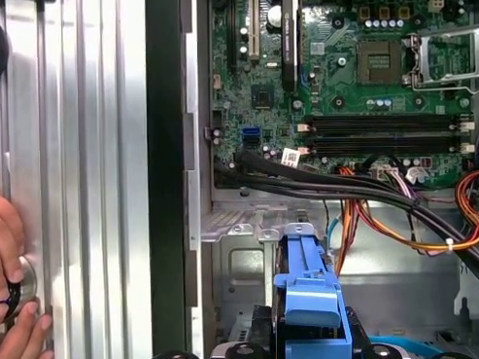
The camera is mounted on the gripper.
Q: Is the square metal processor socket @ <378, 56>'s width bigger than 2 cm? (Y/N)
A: Y
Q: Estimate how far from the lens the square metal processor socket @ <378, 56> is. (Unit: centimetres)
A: 35.8 cm
